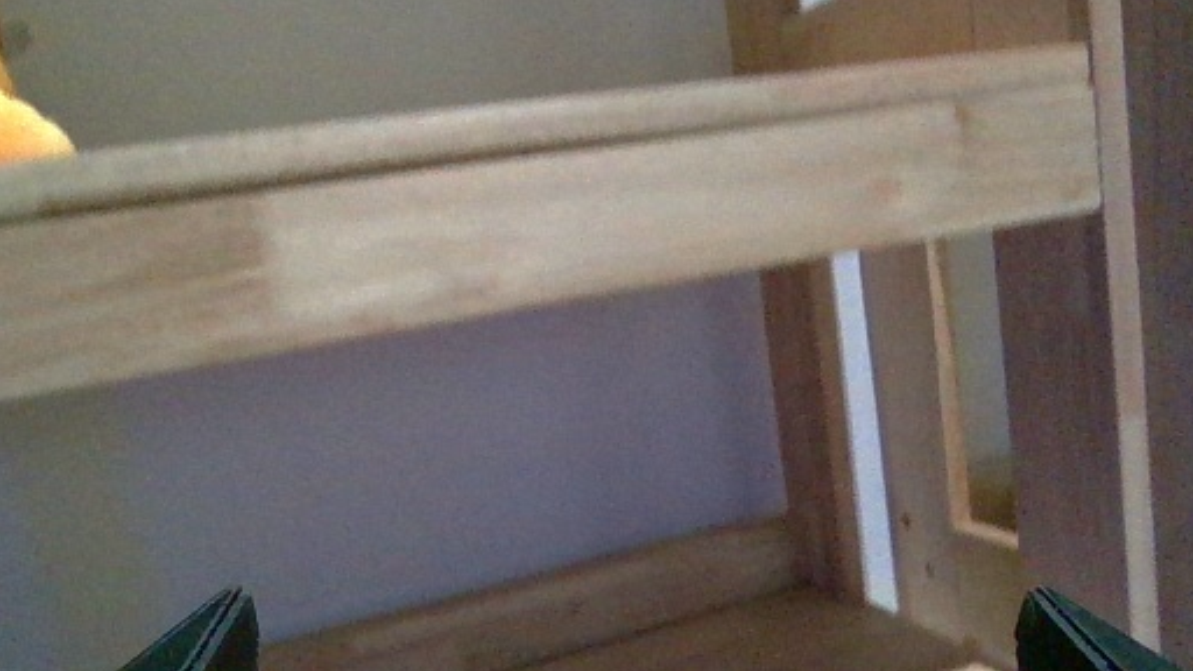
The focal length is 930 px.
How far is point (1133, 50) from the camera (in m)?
0.37
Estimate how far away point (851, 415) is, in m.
0.67
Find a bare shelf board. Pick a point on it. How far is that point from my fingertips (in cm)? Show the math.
Where the fingertips would meet: at (627, 623), depth ≈ 10.0 cm
Bare shelf board: at (117, 266), depth ≈ 27.0 cm
Forward = object depth − fingertip depth = 27.0 − 10.0 = 17.0 cm
Right of the fingertips ≈ -13.5 cm
Down from the fingertips ≈ -6.6 cm
Distance = √(forward² + right² + down²) = √(17.0² + (-13.5)² + (-6.6)²) = 22.7 cm
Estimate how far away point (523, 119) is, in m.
0.31
